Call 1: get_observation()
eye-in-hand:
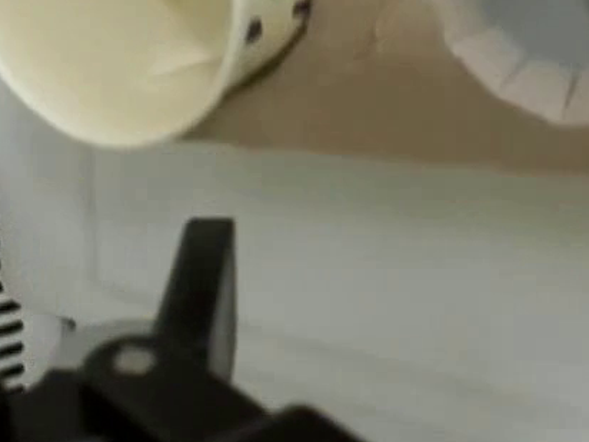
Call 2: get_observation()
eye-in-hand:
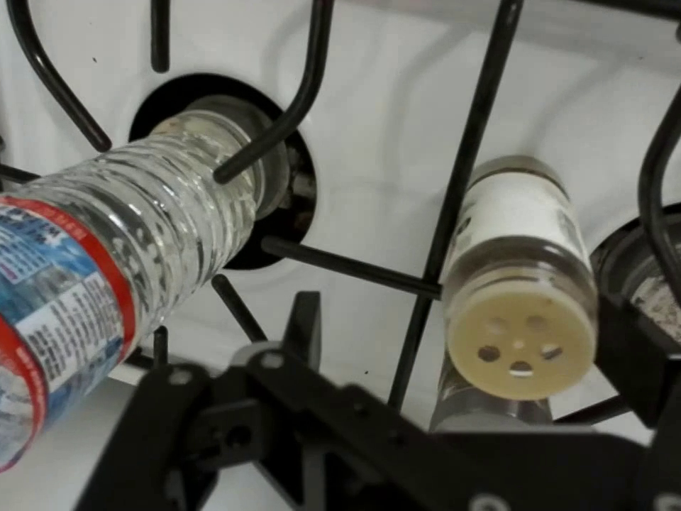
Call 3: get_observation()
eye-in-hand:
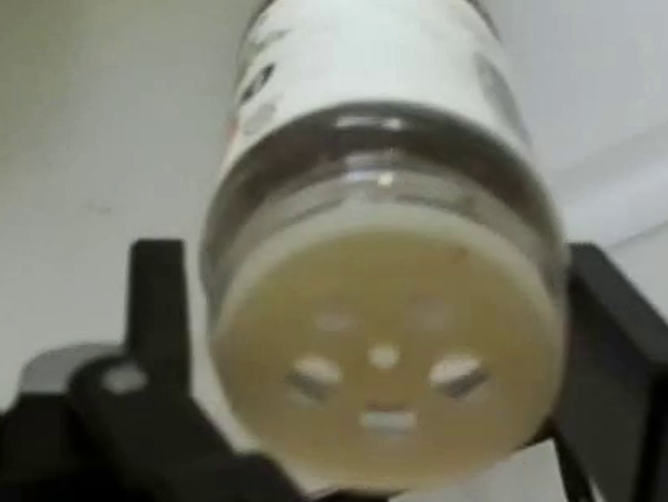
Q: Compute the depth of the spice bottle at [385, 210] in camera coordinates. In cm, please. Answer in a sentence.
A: From the lens, the spice bottle at [385, 210] is about 14.4 cm away.
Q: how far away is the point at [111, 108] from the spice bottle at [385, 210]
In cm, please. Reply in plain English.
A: Straight-line distance, the spice bottle at [385, 210] to the point at [111, 108]: 11.8 cm.
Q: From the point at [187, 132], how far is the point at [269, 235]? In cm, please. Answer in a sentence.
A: In the real scene, the point at [187, 132] and the point at [269, 235] are separated by 10.6 cm, point to point.
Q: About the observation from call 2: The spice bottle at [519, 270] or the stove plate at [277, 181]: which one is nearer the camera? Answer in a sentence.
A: For the spice bottle at [519, 270] versus the stove plate at [277, 181], closer to the camera is the spice bottle.
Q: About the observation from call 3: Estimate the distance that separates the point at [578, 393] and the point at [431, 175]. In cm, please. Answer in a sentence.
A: Taking depth into account, the point at [578, 393] and the point at [431, 175] are 3.3 cm apart.
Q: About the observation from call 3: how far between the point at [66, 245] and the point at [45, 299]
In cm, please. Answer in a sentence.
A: The actual distance between the point at [66, 245] and the point at [45, 299] is close to 1.8 cm.
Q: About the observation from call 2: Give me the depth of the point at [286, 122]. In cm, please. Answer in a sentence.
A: Seen from the camera, the point at [286, 122] lies at a depth of 18.5 cm.
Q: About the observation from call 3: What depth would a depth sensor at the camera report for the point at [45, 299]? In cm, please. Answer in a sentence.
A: The distance between the lens and the point at [45, 299] is 27.8 cm.
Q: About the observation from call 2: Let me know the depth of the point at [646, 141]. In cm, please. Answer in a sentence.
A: The photo places the point at [646, 141] at a depth of 20.5 cm.
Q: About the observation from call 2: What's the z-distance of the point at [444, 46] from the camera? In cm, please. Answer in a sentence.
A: The depth of the point at [444, 46] is 20.9 cm.
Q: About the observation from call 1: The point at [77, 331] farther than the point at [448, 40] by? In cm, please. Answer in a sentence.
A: The additional distance from the camera to the point at [77, 331], beyond the point at [448, 40], is 23.2 cm.
